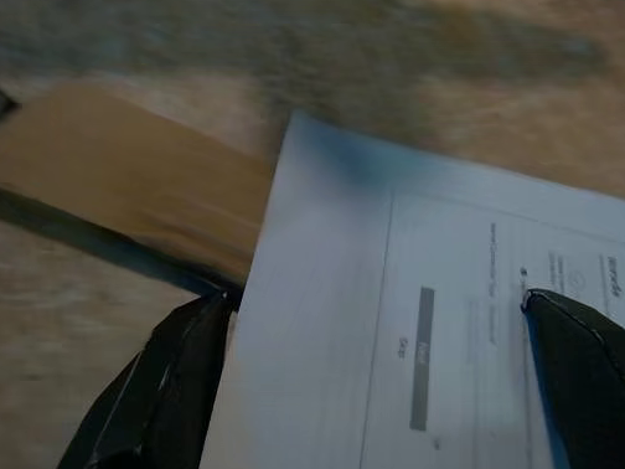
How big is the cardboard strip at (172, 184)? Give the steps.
Physical size ≈ 6.6 cm
Opposite edges: (6, 123), (262, 218)
Apparent size = √((262 − 6)² + (218 − 123)²) = 273 px
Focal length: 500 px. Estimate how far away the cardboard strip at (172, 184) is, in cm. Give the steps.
Distance from the camera = focal length × physical size ÷ apparent size = 500 × 6.6 ÷ 273 = 12.1 cm
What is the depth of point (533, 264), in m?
0.117
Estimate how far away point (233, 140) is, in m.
0.133
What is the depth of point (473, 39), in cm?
17.4
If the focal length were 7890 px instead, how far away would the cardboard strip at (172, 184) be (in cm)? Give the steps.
Distance from the camera = focal length × physical size ÷ apparent size = 7890 × 6.6 ÷ 273 = 190.7 cm
